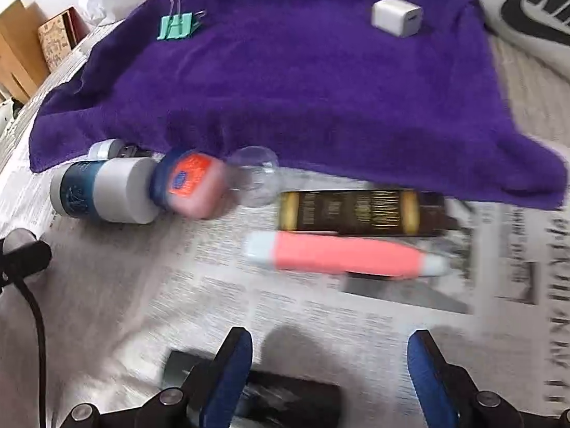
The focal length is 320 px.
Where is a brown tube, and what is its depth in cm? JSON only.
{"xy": [368, 210], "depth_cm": 14.5}
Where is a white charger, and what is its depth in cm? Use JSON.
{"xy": [394, 15], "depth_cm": 19.3}
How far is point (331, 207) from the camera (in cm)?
14.6
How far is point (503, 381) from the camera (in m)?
0.119
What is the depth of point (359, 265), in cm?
13.5
